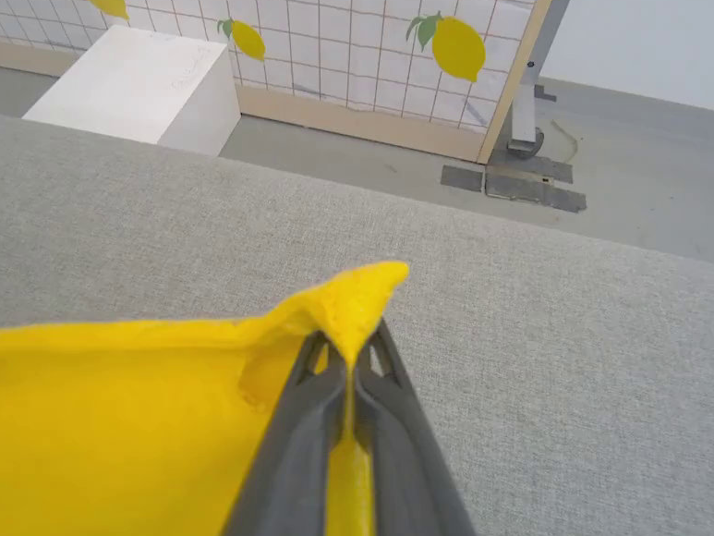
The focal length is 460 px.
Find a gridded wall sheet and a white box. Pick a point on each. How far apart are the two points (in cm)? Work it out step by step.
Gridded wall sheet: at (369, 26), depth ≈ 66.5 cm
White box: at (143, 91), depth ≈ 68.9 cm
Gap across the image ≈ 35.3 cm
Depth gap = 68.9 - 66.5 = 2.4 cm
Total distance = √(gap across the image² + depth gap²) = √(35.3² + 2.4²) = 35.4 cm
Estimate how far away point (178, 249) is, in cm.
26.6
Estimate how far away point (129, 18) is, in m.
0.762
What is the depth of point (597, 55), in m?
0.766
